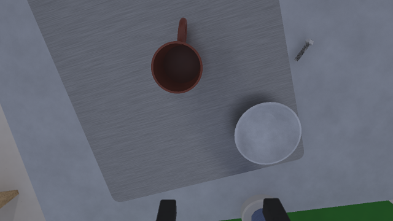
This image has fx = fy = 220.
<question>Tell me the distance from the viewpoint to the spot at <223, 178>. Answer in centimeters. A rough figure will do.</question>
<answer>47 cm</answer>
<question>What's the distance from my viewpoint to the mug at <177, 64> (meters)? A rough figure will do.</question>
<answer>0.40 m</answer>
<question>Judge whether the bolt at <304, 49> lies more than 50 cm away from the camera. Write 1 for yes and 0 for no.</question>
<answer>0</answer>
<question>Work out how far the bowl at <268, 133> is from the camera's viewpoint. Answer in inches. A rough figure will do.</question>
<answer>17 in</answer>
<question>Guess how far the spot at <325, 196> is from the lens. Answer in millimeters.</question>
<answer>479 mm</answer>
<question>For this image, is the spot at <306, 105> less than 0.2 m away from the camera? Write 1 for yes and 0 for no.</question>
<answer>0</answer>
